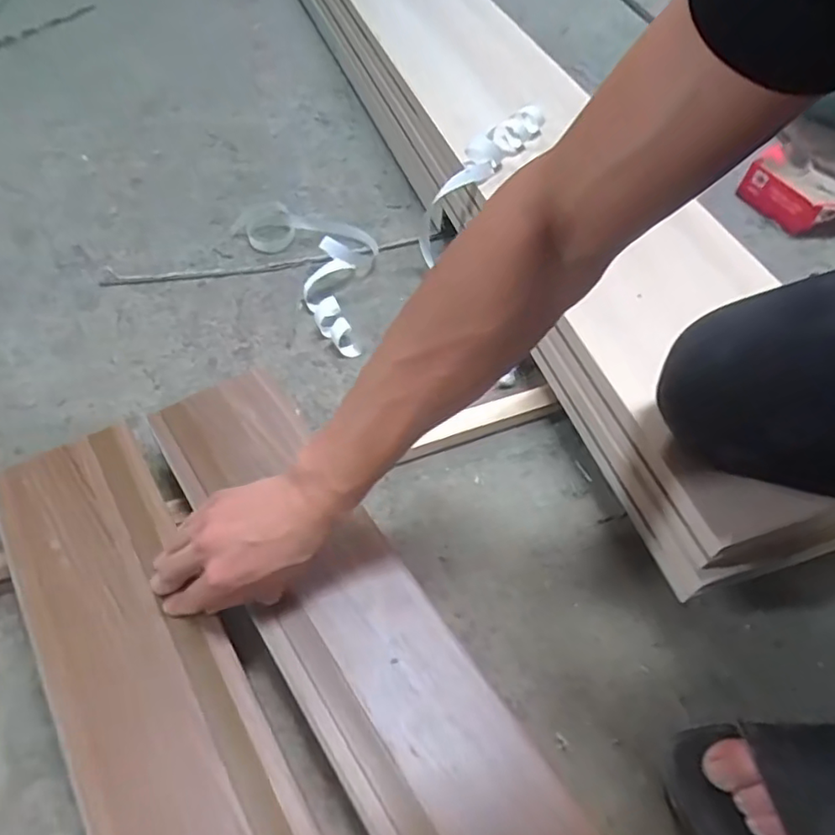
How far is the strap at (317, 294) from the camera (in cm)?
78.8
